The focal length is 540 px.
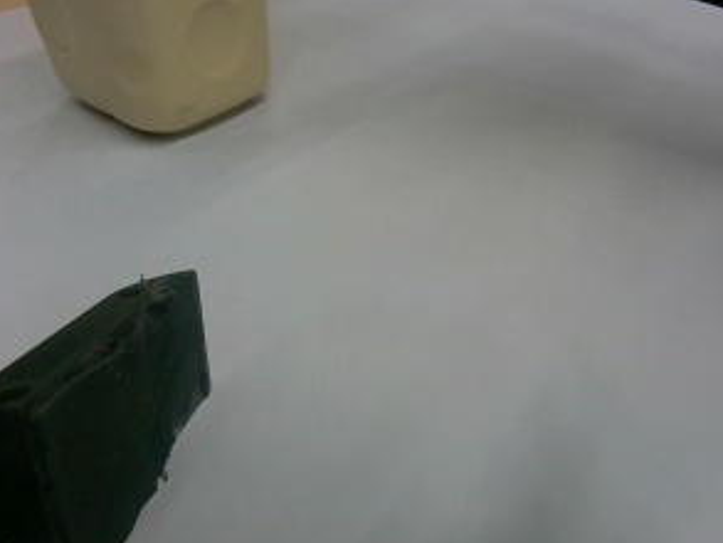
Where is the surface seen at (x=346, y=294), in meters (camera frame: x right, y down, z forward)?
(-0.005, 0.009, 0.199)

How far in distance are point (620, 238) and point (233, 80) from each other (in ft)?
0.65

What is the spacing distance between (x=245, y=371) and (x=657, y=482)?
130mm

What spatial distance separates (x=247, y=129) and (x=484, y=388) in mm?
179

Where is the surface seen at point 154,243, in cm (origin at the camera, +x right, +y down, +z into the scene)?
(-7.8, -1.1, 21.4)

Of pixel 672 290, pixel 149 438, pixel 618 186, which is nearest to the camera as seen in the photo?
pixel 149 438

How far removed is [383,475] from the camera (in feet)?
0.49

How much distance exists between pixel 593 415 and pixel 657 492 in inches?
1.10

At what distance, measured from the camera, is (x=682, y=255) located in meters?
0.22

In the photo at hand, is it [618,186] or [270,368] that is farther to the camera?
[618,186]

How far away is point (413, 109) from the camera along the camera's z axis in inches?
11.74

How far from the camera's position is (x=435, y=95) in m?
0.31

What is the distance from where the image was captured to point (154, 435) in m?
0.08

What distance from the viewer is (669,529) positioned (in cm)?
14.0

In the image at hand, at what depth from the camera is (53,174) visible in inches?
9.57

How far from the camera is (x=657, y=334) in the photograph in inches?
7.46

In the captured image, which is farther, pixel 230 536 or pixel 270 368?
pixel 270 368
